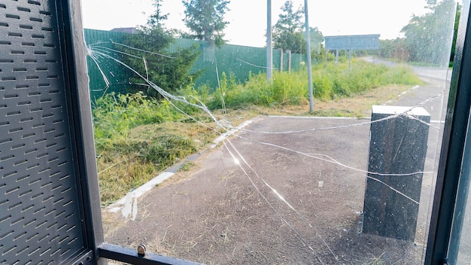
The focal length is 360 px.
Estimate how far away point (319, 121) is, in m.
2.107
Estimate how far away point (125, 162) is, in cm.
257.7
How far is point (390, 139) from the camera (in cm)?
196.6
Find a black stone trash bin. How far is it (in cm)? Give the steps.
Location: (399, 169)
Edges: (388, 236), (402, 107)
Apparent span = √((402 − 388)² + (236 − 107)²) = 130 px
Real span ≈ 70.0 cm
Distance = focal length × real span ÷ apparent span = 360 × 70.0 ÷ 130 = 193.8 cm
